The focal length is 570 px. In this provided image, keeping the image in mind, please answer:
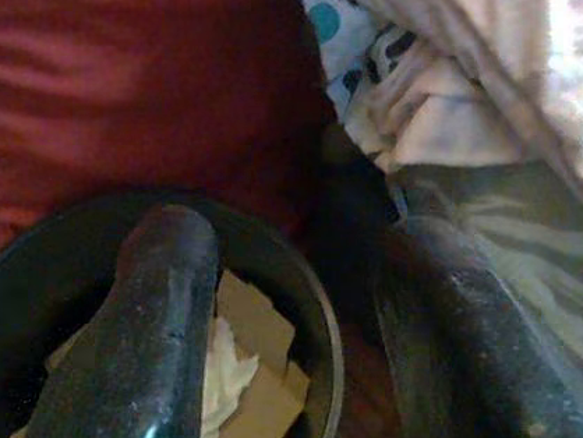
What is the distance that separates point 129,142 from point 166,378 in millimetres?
420

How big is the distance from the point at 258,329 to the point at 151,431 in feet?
1.50

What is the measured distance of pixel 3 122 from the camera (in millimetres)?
376

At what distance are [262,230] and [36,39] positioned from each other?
219 millimetres

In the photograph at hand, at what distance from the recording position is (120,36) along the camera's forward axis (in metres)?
0.37

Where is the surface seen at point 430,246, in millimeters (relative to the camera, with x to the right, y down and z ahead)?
(21, 4, 86)

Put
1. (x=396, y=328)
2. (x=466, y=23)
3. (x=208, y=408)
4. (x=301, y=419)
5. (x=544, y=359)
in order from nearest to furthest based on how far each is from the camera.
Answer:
(x=544, y=359) < (x=396, y=328) < (x=466, y=23) < (x=301, y=419) < (x=208, y=408)

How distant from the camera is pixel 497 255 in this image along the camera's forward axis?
42.2cm

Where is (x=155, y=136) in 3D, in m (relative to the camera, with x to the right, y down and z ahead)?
(-0.115, -0.070, 0.466)

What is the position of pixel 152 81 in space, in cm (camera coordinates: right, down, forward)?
(-10.6, -10.4, 41.8)

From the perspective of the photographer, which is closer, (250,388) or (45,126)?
(45,126)

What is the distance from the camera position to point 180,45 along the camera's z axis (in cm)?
40.8

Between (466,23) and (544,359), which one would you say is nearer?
(544,359)

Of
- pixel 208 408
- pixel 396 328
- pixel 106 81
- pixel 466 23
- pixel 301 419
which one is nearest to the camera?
pixel 396 328

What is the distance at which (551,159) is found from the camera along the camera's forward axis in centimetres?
31.8

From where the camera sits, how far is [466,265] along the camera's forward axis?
0.08m

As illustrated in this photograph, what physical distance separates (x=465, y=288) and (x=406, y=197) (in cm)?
42.3

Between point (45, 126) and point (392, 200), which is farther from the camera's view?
point (392, 200)

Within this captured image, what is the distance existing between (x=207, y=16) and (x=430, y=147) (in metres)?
0.18

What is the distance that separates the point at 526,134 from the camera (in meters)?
0.32

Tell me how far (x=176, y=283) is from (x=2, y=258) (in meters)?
0.42

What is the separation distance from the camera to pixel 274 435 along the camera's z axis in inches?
18.51

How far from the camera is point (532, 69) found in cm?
30.5
